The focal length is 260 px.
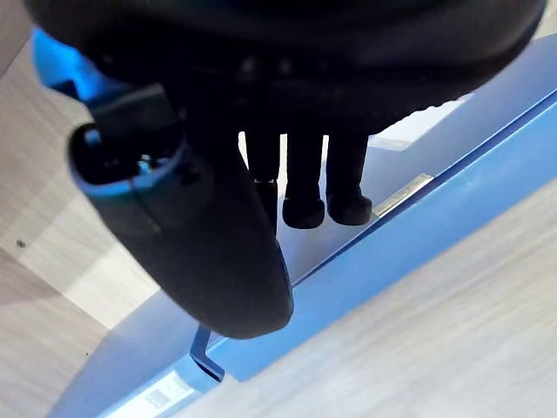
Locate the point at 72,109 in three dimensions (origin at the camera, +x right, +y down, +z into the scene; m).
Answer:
(-0.282, -0.135, 0.352)

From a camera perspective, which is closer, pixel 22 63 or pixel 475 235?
pixel 475 235

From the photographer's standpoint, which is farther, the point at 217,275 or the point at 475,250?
the point at 475,250

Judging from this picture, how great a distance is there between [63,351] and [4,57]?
1.402 feet

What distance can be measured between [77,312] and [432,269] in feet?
1.819

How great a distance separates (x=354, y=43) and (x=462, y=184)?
126 mm

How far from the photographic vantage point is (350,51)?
0.047 m

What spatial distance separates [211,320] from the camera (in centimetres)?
7.4

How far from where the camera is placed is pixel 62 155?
1.203ft

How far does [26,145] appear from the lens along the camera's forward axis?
14.20 inches

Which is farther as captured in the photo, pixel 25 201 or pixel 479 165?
pixel 25 201

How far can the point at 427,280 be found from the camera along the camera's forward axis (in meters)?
0.151

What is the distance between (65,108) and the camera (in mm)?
350

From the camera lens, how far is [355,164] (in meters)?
0.117

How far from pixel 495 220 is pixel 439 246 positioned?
3.3 centimetres

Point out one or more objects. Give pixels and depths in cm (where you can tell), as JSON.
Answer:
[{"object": "small silvery metal strip", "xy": [402, 194]}, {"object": "flat blue folder", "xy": [452, 205], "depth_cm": 14.4}]

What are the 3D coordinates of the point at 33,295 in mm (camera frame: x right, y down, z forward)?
(-407, 139, 423)

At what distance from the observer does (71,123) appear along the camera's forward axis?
355 millimetres
